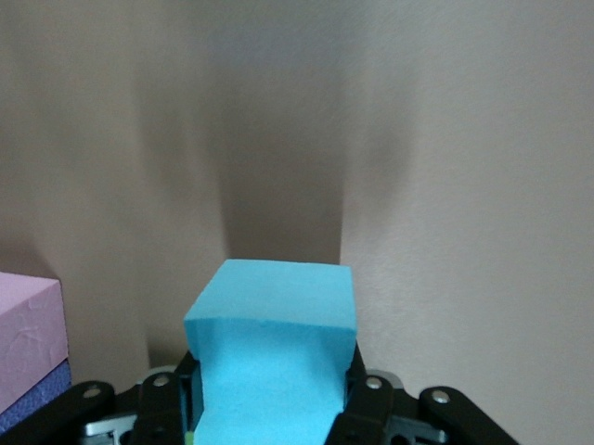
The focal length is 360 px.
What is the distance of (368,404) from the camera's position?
0.339 ft

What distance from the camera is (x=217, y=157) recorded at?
0.20m

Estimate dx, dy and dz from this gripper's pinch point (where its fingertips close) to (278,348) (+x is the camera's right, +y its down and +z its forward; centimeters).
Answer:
(0.3, -2.1, -4.3)

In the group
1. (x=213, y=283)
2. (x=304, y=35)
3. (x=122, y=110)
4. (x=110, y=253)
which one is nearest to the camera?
(x=213, y=283)

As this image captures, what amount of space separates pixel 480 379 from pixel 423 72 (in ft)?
0.60

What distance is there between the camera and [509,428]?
0.23m

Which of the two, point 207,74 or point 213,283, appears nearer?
point 213,283

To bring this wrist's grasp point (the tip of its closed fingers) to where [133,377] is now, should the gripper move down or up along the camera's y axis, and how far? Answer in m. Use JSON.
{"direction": "down", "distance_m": 0.045}

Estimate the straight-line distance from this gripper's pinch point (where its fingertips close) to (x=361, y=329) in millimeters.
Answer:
74

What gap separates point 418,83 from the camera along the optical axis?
17.8cm

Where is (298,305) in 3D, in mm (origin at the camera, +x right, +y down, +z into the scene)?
(-1, 28, 129)

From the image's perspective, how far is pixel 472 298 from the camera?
20.6 centimetres

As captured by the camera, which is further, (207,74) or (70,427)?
(207,74)

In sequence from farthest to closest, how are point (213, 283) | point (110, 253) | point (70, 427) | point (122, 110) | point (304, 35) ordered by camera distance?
point (110, 253)
point (122, 110)
point (304, 35)
point (213, 283)
point (70, 427)

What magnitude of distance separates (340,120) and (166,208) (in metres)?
0.11

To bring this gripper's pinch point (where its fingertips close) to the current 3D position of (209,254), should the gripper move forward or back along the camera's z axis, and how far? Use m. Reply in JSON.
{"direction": "forward", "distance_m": 0.053}

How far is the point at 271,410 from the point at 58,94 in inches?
7.95

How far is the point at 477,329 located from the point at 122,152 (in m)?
0.23

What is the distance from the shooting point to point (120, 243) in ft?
0.73

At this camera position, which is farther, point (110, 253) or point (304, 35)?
point (110, 253)

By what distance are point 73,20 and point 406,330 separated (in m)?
0.25

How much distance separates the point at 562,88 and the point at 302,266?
5.97 inches

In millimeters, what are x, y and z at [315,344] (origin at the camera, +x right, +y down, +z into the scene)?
(5, 39, 120)

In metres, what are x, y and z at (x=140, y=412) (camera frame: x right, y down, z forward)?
(-0.042, 0.049, 0.095)

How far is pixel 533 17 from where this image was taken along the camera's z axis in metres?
0.17

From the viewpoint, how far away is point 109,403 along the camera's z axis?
10.7 cm

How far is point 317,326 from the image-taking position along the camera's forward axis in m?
0.12
